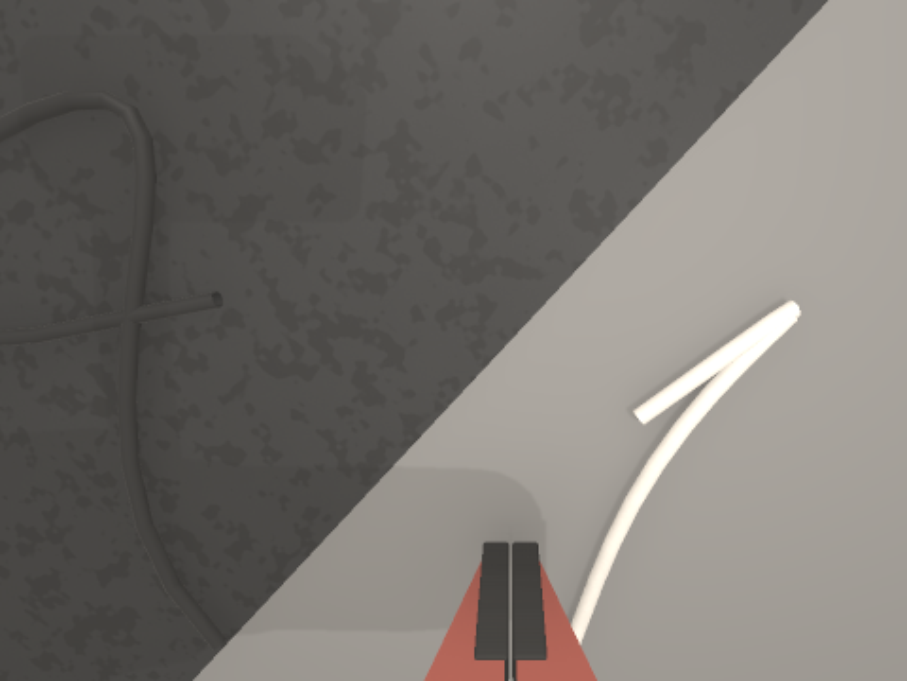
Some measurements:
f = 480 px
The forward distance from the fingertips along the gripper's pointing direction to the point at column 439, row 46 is 0.5 cm.
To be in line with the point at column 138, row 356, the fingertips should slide 9.9 cm left.
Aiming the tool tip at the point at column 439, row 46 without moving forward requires 1.6 cm left and 13.0 cm up.
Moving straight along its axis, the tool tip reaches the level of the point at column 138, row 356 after 0.5 cm.
